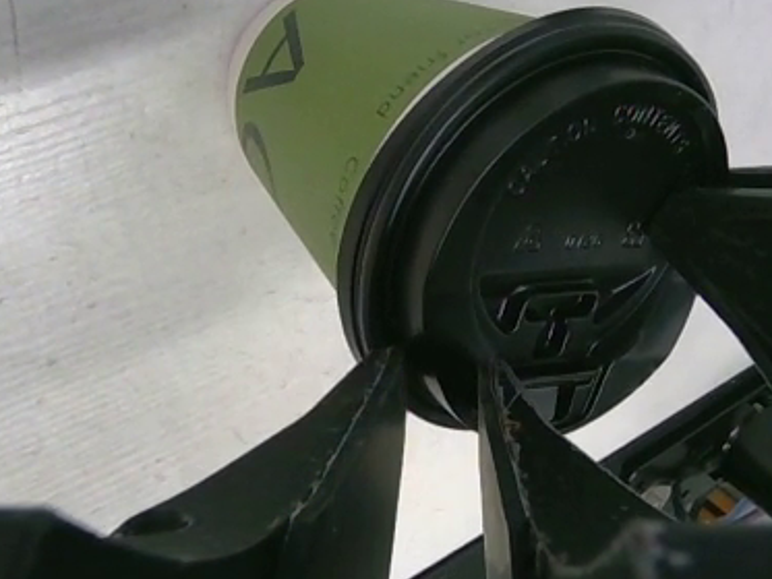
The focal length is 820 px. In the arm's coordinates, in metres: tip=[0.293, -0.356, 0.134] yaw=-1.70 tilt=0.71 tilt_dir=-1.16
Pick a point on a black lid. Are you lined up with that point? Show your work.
Black lid: at (495, 242)
Where the gripper would land if lowered vertically: (433, 367)
Offset right in the image ≈ 0.013 m
Offset up in the image ≈ 0.022 m
Image right, in the arm's axes = (cos(yaw), sin(yaw)) = (cos(-1.70), sin(-1.70)) = (-0.129, -0.992)
Image up, in the arm's axes = (-sin(yaw), cos(yaw)) = (0.992, -0.129)
Move = offset right × image right + offset up × image up = 0.013 × (-0.129, -0.992) + 0.022 × (0.992, -0.129) = (0.020, -0.016) m
Goal = tip + move = (0.293, -0.356) + (0.020, -0.016) = (0.313, -0.372) m
Distance to move = √(0.020² + (-0.016)²) = 0.026 m
Lined up (within 0.02 m)? 0.026 ≥ 0.02, so no
